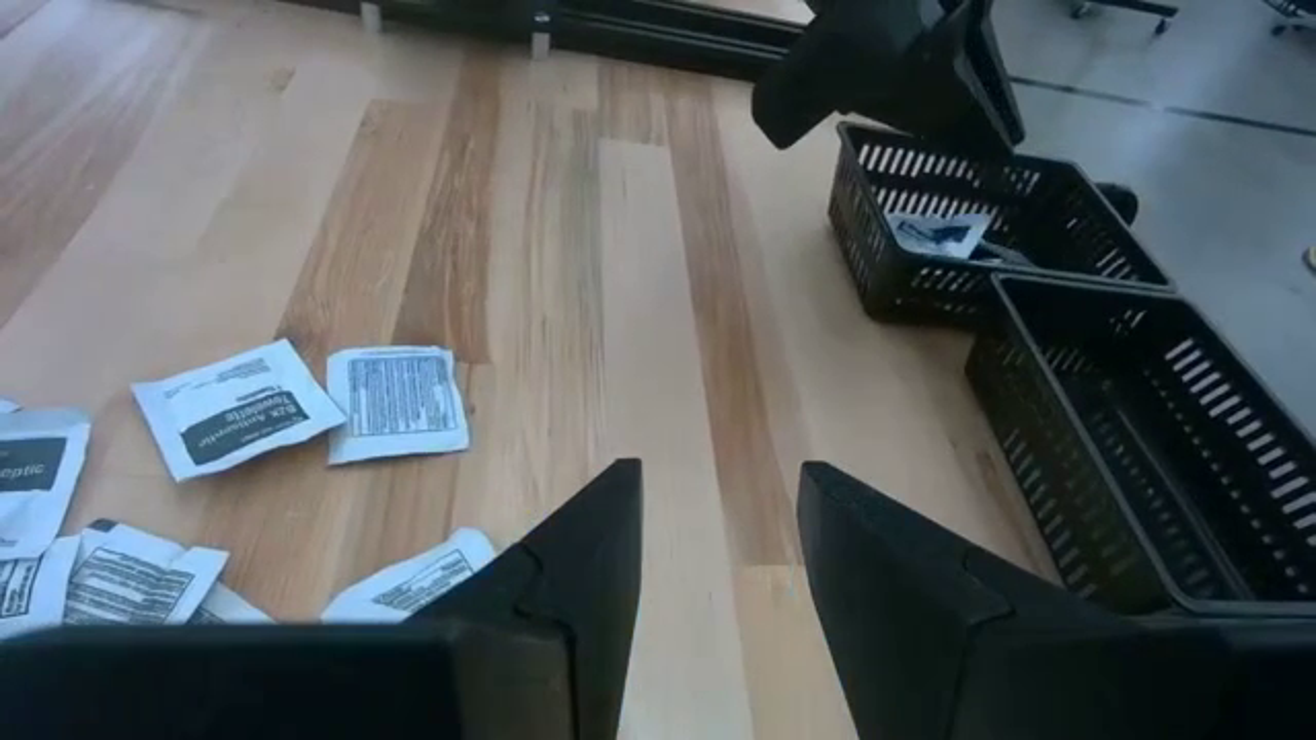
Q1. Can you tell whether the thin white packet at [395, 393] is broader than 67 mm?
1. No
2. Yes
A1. 1

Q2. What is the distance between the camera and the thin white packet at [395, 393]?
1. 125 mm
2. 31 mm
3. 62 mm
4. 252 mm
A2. 4

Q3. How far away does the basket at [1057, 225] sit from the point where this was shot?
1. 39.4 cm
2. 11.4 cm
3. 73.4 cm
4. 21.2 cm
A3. 1

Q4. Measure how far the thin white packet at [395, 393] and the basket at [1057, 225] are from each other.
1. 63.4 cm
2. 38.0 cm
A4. 2

